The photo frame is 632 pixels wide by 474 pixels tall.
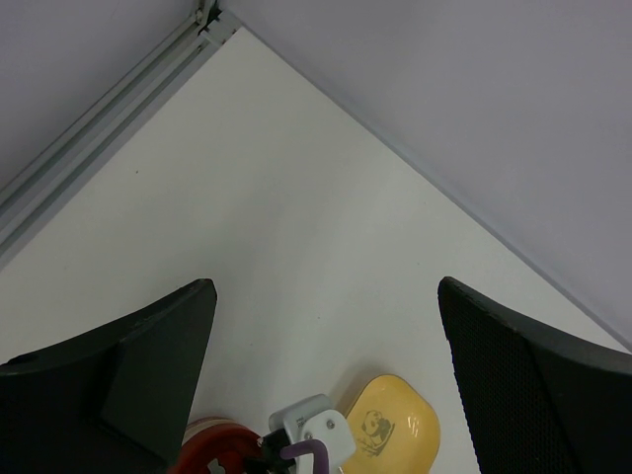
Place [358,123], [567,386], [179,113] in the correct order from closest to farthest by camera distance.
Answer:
[567,386] → [179,113] → [358,123]

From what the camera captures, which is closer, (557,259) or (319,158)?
(319,158)

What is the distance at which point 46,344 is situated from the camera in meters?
0.396

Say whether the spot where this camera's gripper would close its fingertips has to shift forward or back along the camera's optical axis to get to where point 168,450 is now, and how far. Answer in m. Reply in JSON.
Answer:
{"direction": "back", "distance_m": 0.040}

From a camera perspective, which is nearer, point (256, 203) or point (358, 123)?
point (256, 203)

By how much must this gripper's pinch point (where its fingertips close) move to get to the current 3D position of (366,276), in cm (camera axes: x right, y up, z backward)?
(6.9, -4.1, -43.8)

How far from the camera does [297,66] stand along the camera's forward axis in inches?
24.97

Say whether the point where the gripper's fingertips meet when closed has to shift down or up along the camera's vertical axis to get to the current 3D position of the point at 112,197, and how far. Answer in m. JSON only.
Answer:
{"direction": "up", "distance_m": 0.068}

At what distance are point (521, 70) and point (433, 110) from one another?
13.6 cm

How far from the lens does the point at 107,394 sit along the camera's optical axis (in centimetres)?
8.1

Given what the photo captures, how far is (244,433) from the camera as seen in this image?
0.389 metres

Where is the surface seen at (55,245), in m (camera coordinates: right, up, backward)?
(-0.294, -0.009, -0.422)

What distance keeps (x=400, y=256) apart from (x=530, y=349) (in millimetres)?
551

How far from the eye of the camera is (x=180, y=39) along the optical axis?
0.593 m

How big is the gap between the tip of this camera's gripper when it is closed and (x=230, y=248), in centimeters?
37.7

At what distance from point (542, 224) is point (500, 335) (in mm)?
681

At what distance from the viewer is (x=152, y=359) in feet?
0.330

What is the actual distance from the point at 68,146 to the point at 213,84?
0.211 m

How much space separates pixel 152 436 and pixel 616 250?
774mm

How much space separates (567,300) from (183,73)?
825mm

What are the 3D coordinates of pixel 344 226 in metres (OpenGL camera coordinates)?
(0.035, 0.017, -0.592)

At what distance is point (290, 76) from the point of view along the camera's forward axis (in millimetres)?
626

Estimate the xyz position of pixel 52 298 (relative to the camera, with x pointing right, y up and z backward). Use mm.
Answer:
(-287, -65, -408)

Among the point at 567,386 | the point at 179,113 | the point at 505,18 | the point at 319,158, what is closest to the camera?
the point at 567,386

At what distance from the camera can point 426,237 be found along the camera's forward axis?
2.163 feet

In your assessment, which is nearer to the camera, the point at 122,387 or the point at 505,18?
the point at 122,387

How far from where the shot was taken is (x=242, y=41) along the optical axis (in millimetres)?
604
